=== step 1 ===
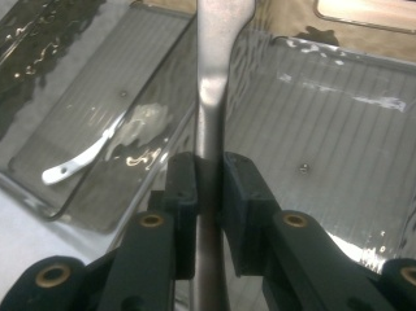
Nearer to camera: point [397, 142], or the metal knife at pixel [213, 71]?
metal knife at pixel [213, 71]
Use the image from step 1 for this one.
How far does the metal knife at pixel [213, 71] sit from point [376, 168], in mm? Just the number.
193
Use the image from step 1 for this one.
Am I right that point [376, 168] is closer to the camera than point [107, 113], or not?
yep
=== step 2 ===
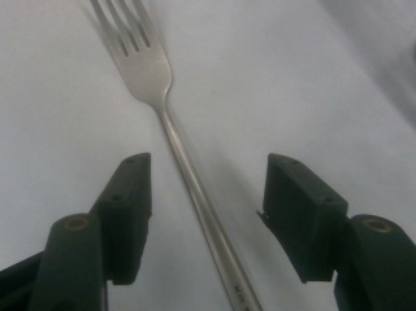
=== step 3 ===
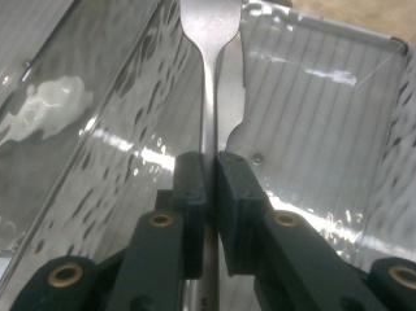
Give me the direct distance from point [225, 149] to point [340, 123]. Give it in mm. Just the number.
81
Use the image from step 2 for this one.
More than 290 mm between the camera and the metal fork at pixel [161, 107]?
nope
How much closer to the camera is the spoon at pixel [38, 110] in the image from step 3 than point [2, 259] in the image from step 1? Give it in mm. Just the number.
101
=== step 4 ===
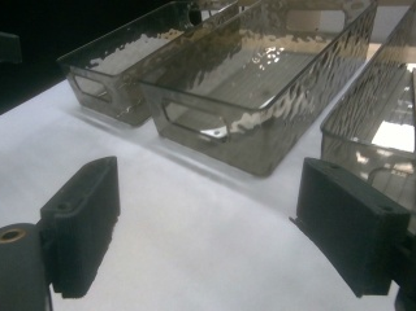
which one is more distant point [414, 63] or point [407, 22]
point [414, 63]
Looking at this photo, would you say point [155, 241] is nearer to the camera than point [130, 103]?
yep
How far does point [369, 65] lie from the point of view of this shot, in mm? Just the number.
235
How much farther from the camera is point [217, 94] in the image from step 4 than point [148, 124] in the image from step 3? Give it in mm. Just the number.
204
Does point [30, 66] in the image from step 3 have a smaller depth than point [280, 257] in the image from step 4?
yep
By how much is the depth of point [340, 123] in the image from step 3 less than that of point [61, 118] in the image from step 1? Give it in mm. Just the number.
92
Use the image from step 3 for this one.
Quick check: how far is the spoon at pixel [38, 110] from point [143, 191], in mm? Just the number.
79
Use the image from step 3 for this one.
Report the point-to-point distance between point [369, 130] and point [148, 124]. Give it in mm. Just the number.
149
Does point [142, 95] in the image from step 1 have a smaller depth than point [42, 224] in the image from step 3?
nope
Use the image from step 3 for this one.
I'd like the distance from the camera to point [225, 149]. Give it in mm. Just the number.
194
